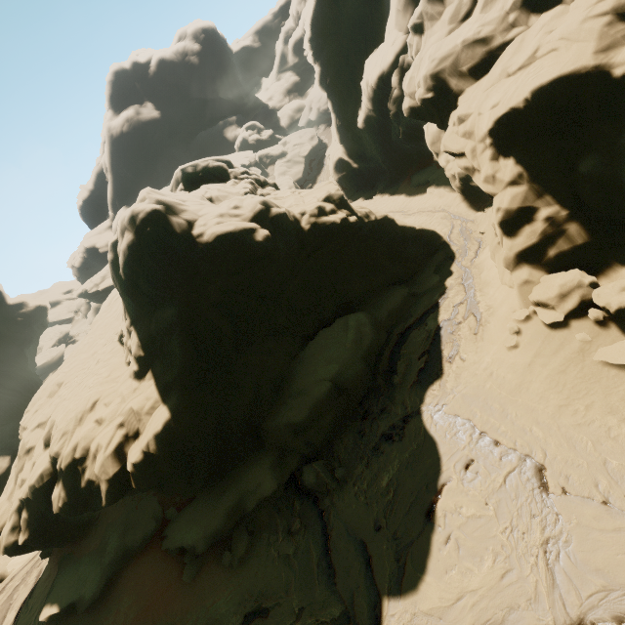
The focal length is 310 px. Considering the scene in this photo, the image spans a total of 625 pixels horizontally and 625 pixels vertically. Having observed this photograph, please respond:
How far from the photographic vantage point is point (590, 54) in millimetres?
9266

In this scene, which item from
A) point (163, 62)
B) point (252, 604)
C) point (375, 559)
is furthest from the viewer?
point (163, 62)

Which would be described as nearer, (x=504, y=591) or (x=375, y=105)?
(x=504, y=591)

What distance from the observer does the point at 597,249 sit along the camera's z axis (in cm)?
998

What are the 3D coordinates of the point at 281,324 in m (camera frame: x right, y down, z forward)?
(-1.54, 0.61, 15.67)

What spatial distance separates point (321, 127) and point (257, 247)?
224ft

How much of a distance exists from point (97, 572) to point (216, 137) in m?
79.3

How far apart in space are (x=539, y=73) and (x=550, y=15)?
265cm

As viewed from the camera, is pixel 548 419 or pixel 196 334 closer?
pixel 548 419

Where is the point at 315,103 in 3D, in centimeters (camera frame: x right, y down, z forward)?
(75, -4579, 6831)

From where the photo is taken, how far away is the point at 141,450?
36.8ft

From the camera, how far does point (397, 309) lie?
1625cm

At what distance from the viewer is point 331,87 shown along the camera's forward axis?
114 ft

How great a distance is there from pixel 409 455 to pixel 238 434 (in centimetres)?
656

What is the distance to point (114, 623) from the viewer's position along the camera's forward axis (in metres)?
11.9

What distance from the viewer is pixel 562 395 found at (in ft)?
29.8

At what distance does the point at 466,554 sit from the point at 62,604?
16601 millimetres

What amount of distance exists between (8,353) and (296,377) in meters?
40.5

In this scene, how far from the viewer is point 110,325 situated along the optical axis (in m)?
21.7

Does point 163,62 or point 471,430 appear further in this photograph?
point 163,62

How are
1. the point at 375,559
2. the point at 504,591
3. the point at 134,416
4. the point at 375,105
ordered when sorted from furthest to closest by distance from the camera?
the point at 375,105, the point at 134,416, the point at 375,559, the point at 504,591

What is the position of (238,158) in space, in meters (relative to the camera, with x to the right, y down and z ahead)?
(-13.19, -27.52, 55.91)

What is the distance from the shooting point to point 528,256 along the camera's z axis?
11.1m
